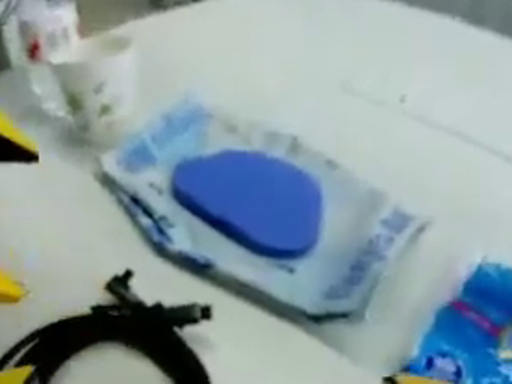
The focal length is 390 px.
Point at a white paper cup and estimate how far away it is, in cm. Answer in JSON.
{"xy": [95, 69], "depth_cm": 27.9}
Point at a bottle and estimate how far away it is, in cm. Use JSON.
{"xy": [49, 21], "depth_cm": 31.7}
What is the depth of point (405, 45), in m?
0.511
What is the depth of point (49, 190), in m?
0.290
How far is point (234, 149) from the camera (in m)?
0.291
